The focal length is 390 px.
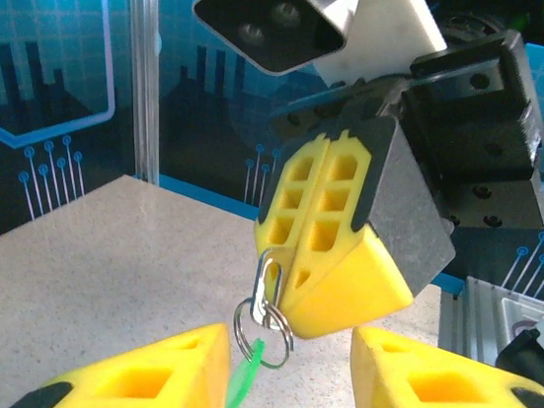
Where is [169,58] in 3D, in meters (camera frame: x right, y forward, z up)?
(-0.209, 0.788, 0.297)

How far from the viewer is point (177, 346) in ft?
0.26

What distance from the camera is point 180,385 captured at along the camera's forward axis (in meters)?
0.06

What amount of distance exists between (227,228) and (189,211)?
0.09 meters

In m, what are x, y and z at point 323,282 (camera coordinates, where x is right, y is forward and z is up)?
(0.015, 0.109, -0.022)

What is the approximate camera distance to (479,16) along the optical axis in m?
0.17

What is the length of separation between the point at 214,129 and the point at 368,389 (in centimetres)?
77.7

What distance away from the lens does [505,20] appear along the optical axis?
179 mm

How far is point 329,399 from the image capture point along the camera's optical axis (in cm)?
46.0

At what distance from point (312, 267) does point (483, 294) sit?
0.68 metres

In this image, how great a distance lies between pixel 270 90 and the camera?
72.6 cm

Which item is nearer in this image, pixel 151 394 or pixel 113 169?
pixel 151 394

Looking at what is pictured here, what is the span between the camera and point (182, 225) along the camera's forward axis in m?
0.74

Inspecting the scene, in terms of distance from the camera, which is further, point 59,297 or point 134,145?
point 134,145

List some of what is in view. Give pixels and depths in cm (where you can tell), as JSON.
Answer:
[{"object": "key", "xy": [267, 283], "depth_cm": 12.1}, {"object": "keyring", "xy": [263, 316]}, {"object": "tabletop", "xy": [88, 255], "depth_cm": 63.0}]

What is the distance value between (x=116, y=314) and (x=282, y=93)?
18.41 inches

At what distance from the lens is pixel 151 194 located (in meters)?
0.82

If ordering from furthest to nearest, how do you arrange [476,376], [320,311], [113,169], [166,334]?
[113,169] > [166,334] > [320,311] > [476,376]
